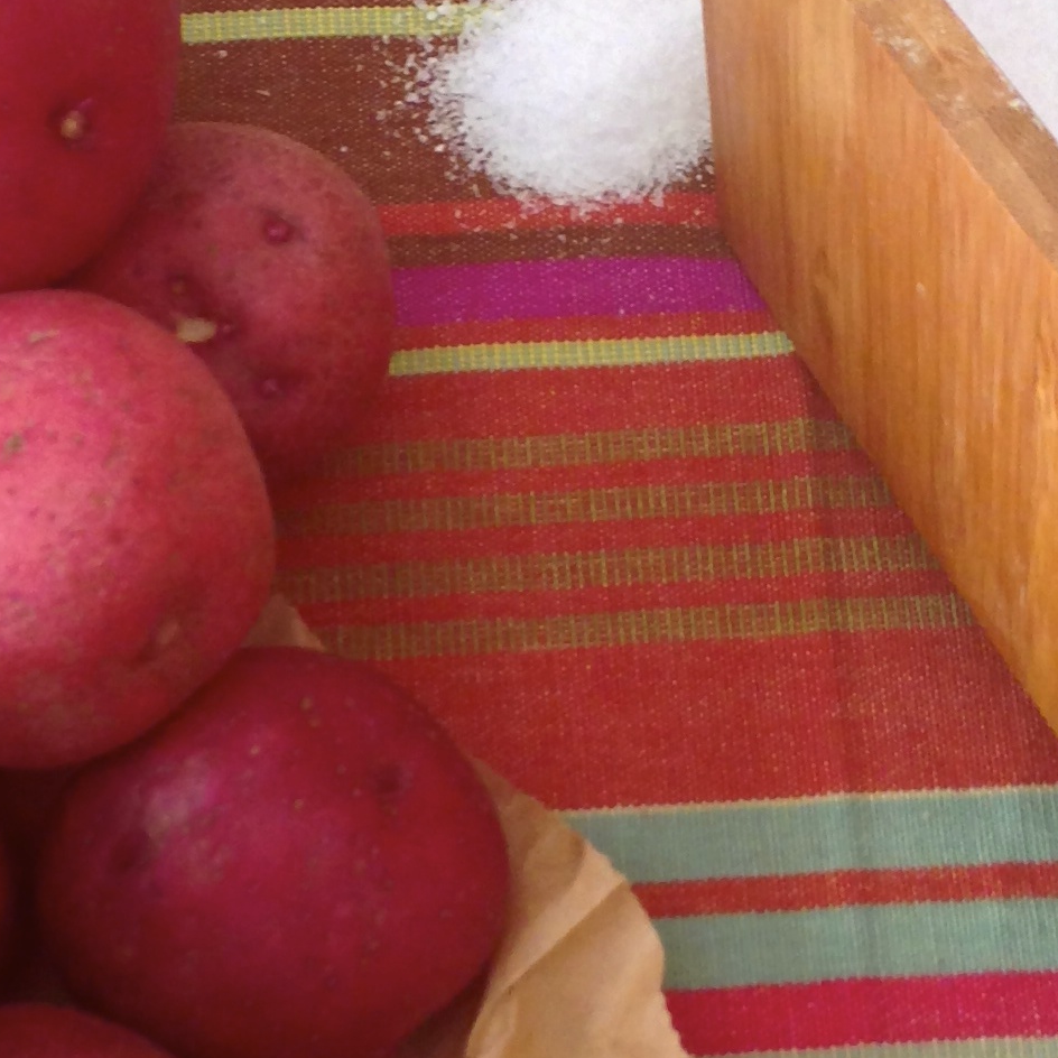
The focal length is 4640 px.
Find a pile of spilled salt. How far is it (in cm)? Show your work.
Position in the image: (581, 76)
Endpoints: (456, 152), (697, 2)
Apparent size = sqrt((697 - 456)**2 + (152 - 2)**2) = 284 px
Real size ~ 3.5 cm
Distance from the camera = focal length * real size / apparent size = 4640 * 3.5 / 284 = 57.2 cm
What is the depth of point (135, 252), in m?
0.508
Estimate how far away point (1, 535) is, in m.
0.461
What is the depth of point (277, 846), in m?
0.474
